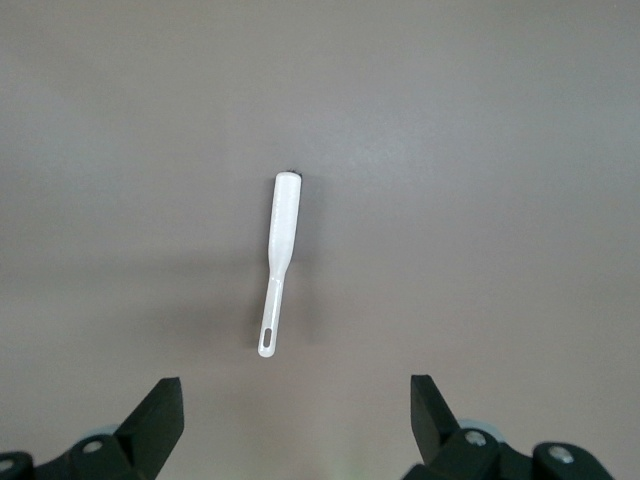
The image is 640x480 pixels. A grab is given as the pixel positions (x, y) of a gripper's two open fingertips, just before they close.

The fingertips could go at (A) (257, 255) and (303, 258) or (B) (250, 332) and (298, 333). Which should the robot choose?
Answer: A

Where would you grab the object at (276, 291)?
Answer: [[262, 257], [296, 261]]

